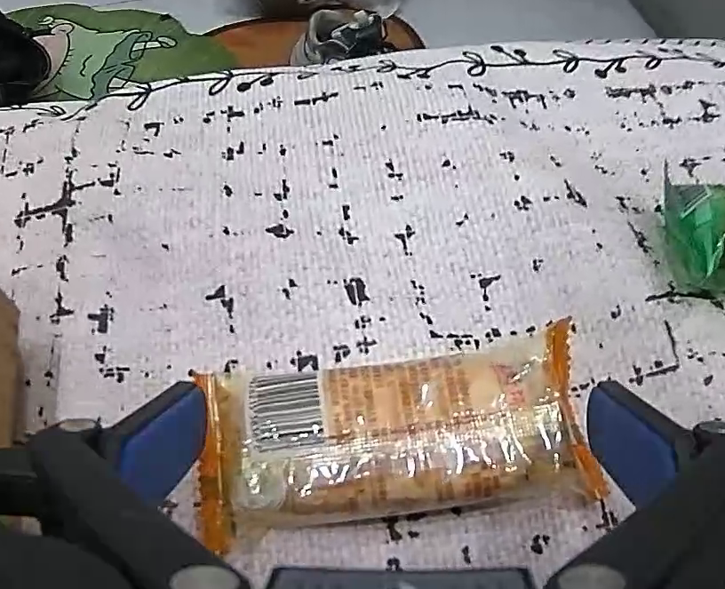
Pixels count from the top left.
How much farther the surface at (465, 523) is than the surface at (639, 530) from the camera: 9.7 cm.
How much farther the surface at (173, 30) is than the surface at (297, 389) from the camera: 84.1 cm.
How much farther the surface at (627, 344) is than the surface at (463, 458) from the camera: 3.6 cm.
